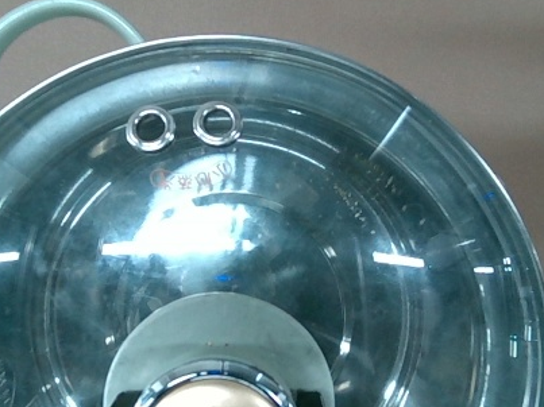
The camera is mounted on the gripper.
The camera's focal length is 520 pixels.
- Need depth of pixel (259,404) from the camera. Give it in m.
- 0.124 m
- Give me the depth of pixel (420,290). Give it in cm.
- 18.0 cm
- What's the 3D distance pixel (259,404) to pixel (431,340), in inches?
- 3.1 in
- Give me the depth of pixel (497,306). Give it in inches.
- 7.0 in
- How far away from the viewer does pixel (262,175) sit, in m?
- 0.172 m
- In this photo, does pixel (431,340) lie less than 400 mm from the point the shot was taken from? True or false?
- true
